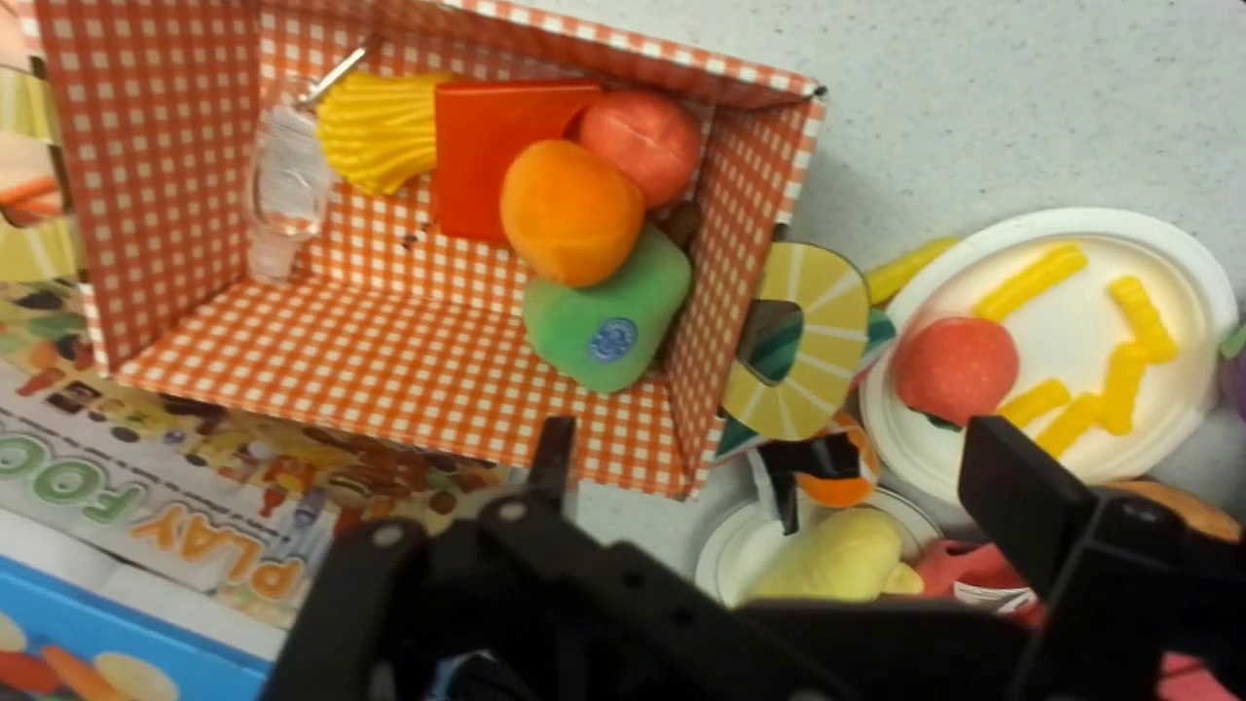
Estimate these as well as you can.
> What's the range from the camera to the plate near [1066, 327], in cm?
36.4
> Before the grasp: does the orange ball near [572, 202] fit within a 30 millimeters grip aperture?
No.
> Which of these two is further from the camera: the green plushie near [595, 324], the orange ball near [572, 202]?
green plushie
